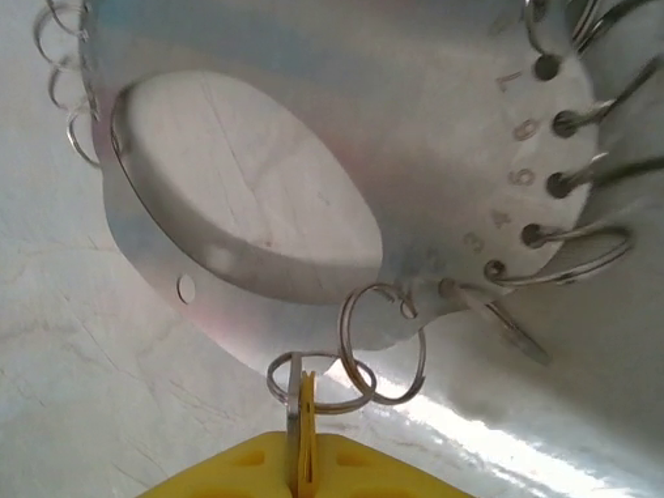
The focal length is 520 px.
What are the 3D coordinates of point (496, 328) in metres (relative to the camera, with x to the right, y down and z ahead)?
(0.034, 0.017, 0.109)

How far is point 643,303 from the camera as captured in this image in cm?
9.3

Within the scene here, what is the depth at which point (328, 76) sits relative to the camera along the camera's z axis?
12.6cm

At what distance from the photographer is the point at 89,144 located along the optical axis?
7.59 inches

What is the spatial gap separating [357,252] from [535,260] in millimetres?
41

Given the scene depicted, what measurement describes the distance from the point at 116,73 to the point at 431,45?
11.5 centimetres

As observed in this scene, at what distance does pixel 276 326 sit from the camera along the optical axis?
5.64 inches

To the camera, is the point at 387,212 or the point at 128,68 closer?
the point at 387,212

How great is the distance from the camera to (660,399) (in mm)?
93

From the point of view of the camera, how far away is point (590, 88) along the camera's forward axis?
3.72 inches

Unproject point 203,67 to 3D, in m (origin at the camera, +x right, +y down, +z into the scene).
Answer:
(-0.038, -0.053, 0.150)

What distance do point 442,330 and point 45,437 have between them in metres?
0.24

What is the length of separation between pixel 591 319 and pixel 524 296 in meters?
0.01

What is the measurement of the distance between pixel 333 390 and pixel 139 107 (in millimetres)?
113

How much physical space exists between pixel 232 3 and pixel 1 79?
156 mm

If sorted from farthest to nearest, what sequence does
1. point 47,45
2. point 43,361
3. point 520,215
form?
point 43,361 > point 47,45 > point 520,215

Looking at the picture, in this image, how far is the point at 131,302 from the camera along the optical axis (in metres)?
0.19

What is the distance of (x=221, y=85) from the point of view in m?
0.15

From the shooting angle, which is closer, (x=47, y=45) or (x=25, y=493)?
(x=47, y=45)

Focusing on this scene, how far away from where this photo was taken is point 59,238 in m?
0.22

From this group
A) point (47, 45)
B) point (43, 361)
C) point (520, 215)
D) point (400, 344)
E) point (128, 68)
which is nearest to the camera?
point (520, 215)

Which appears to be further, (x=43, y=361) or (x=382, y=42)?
(x=43, y=361)

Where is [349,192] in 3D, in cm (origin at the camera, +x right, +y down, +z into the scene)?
(0.4, -1.4, 12.6)
